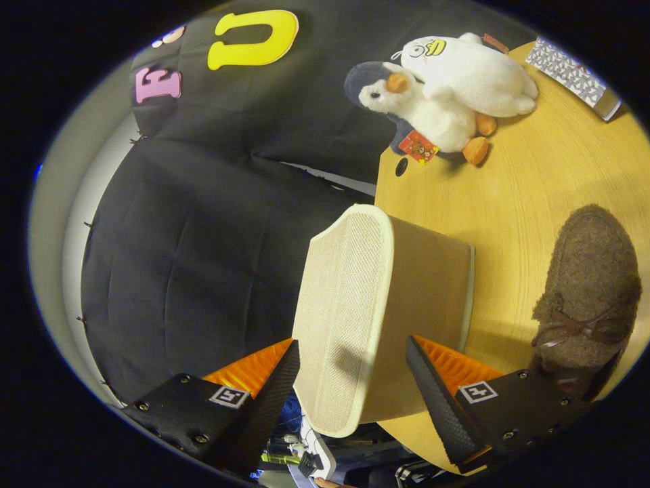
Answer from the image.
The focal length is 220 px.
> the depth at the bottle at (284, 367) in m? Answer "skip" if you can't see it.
skip
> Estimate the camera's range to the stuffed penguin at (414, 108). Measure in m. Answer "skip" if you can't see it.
0.221
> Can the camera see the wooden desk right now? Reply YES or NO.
YES.
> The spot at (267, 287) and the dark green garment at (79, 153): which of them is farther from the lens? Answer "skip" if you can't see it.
skip
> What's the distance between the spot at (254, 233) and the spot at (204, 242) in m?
0.225
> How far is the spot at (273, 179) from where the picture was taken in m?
0.919
